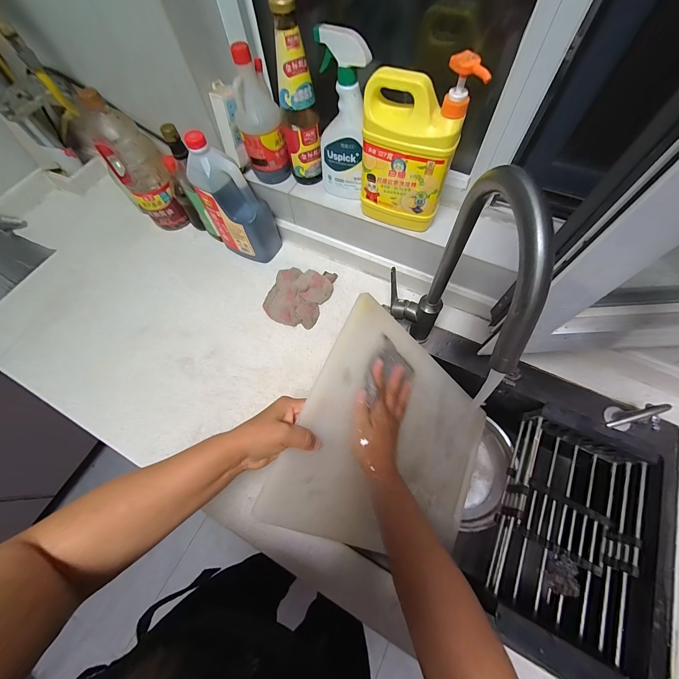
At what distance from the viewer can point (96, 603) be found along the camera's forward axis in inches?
36.26

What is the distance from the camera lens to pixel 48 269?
2.485ft

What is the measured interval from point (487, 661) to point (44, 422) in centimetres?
134.6

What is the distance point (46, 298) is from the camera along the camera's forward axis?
730 millimetres

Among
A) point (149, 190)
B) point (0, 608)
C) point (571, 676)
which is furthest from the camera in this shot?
point (149, 190)

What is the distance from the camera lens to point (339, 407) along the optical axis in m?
0.385

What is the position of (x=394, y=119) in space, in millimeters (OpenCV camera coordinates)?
(78, -314, 409)

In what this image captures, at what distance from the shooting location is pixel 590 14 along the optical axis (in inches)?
13.07

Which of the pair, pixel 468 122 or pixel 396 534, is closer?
pixel 396 534

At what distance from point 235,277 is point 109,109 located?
15.19 inches

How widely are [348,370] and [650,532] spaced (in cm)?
55.9

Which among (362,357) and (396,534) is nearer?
(396,534)

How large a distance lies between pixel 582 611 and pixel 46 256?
1.392 meters

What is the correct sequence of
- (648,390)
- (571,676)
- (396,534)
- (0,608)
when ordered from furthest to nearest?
(648,390) > (571,676) > (396,534) > (0,608)

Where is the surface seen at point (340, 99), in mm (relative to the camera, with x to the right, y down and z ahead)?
(2, -387, 463)

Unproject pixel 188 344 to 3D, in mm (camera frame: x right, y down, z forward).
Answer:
(-323, 10, 613)

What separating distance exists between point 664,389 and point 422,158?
0.619 m

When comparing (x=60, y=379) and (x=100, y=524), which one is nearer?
(x=100, y=524)

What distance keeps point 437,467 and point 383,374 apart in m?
0.242

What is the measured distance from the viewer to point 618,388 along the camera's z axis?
1.850 feet

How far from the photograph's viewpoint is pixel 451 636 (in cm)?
26.4

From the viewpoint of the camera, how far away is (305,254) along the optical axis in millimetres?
715

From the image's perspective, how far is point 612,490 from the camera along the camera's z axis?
0.544 meters
